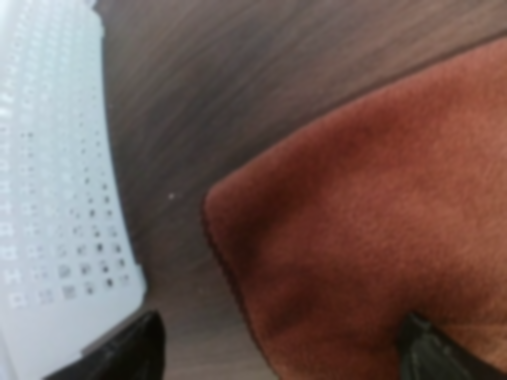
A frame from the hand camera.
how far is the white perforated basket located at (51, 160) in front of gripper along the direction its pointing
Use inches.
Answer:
2.4 inches
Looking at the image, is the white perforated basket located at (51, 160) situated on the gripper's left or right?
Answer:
left
